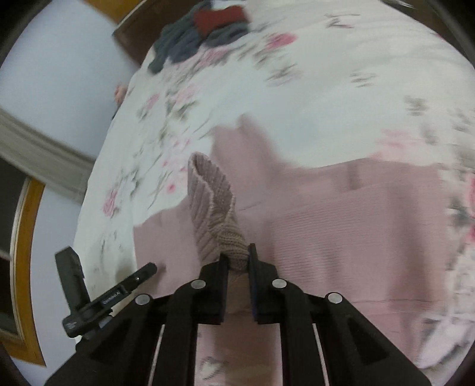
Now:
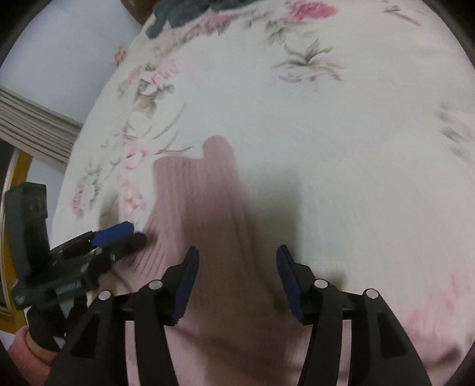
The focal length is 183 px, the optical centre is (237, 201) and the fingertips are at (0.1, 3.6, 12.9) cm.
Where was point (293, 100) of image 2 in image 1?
[280, 93]
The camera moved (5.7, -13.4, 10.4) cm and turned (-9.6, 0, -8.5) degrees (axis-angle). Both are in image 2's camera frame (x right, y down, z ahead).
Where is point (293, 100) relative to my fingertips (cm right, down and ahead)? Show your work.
In image 1: (280, 93)
Lens distortion: too large to triangulate
Estimated depth ≈ 14.2 cm
Right of the camera ≈ 5.1 cm
Down from the camera ≈ -9.2 cm
From the fingertips = (right, down, depth) − fingertips = (5.1, -9.2, 14.2) − (0.1, 3.6, 12.9) = (5.0, -12.8, 1.3) cm
Between the fingers? no
